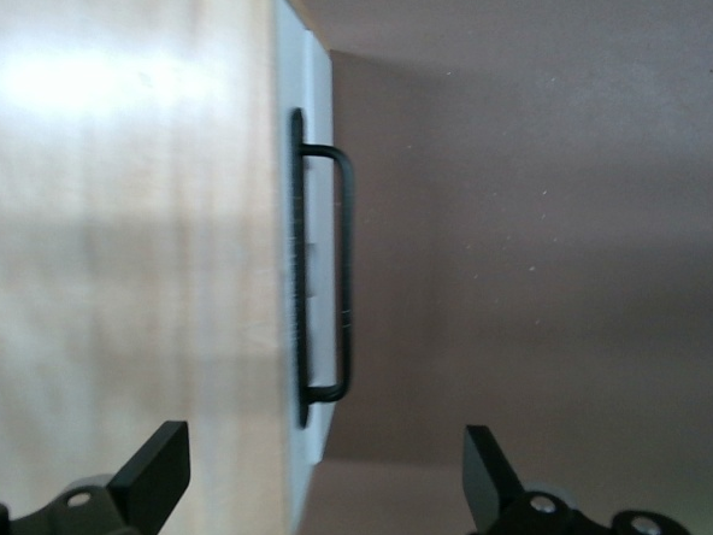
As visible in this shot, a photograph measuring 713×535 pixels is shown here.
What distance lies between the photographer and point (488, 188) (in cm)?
42.6

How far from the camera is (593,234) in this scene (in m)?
0.426

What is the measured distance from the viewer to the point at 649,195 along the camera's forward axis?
0.415 m

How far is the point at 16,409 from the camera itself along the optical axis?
0.271 m

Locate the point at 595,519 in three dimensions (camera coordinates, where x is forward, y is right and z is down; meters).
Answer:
(0.487, 0.254, 0.268)

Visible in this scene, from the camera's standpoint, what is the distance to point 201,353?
25.4cm

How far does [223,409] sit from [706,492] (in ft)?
1.657

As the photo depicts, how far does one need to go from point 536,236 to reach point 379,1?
24.9cm

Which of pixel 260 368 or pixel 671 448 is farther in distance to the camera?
pixel 671 448

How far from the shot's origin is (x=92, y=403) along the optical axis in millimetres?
266

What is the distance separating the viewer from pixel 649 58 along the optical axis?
391 millimetres

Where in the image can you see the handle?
(345,270)

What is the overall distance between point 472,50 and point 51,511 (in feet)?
1.379

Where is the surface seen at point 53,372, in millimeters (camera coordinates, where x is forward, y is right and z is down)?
(263, -173, 60)

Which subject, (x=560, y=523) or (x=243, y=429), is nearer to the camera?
(x=560, y=523)

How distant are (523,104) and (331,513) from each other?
46.7cm

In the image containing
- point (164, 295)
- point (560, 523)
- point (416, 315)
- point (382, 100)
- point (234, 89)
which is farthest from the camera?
point (416, 315)

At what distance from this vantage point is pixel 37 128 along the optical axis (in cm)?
23.3
